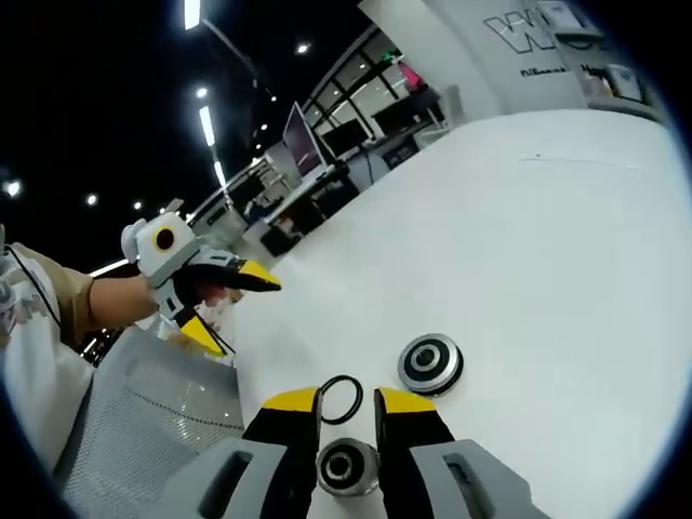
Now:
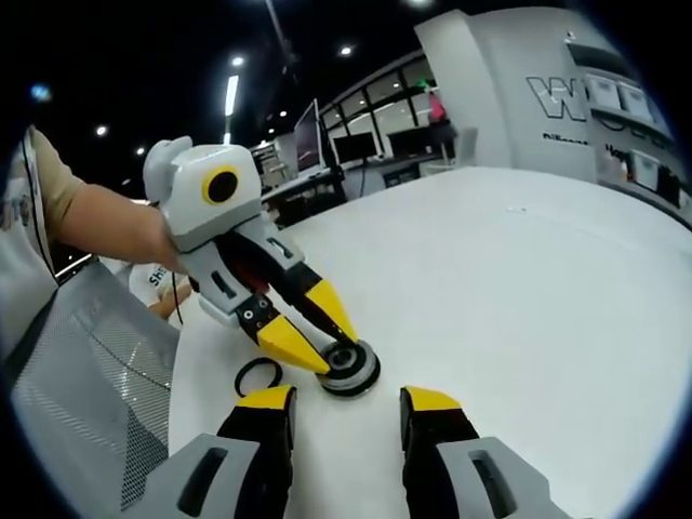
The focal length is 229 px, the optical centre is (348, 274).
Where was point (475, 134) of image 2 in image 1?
[456, 91]
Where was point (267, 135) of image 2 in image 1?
[256, 152]
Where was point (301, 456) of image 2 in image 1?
hidden
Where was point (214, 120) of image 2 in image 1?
[200, 153]
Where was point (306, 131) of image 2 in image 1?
[296, 135]
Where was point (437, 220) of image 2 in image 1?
[458, 187]
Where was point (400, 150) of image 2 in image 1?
[389, 128]
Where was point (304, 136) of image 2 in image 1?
[296, 141]
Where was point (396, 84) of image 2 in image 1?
[362, 65]
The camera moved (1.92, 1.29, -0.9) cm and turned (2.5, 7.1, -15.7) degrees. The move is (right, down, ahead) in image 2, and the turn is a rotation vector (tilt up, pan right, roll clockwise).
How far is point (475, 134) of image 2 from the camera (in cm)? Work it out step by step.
In image 1: (456, 91)
Lens distortion: too large to triangulate
Depth by eye ≈ 140.7 cm
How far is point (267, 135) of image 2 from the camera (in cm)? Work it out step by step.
In image 1: (256, 152)
Lens distortion: too large to triangulate
Depth by eye ≈ 388.8 cm
